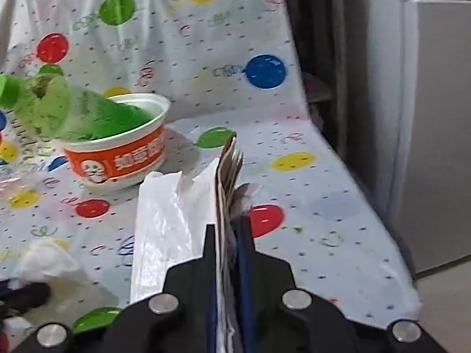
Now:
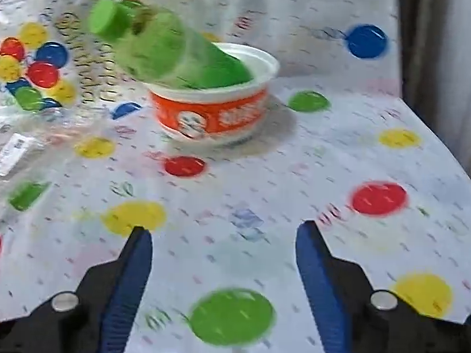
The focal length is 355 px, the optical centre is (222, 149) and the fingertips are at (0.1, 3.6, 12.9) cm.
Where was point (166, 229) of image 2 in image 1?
[66, 262]
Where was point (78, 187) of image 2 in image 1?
[6, 231]
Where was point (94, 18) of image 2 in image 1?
out of view
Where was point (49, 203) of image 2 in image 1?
out of view
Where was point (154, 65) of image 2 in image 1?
[57, 122]
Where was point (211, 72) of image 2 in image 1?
[103, 123]
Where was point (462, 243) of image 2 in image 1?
[336, 258]
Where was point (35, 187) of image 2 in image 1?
out of view
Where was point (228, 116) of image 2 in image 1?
[123, 161]
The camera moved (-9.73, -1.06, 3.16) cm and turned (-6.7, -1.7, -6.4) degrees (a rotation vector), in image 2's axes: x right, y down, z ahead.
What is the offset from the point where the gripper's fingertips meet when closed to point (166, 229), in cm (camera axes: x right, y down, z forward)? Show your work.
Same point in image 1: (66, 262)
Lens distortion: too large to triangulate
Depth by eye ≈ 26.9 cm
Right of the camera = (x − centre x) × depth ÷ focal length = (166 − 222) × 26.9 ÷ 355 = -4.2 cm
Down from the camera = (y − centre y) × depth ÷ focal length = (229 − 149) × 26.9 ÷ 355 = 6.1 cm
Offset = (right, down, depth) − fingertips = (-4.2, 6.1, 26.9) − (0.1, 3.6, 12.9) = (-4.3, 2.5, 14.0) cm
Between the fingers? no
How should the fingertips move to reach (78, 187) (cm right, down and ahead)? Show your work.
Same point in image 1: (6, 231)
Lens distortion: too large to triangulate
Depth by eye ≈ 30.7 cm
Right of the camera ≈ -13.2 cm
Down from the camera ≈ 3.5 cm
Offset = (right, down, depth) − fingertips = (-13.2, 3.5, 30.7) − (0.1, 3.6, 12.9) = (-13.3, -0.1, 17.8) cm
Between the fingers? no
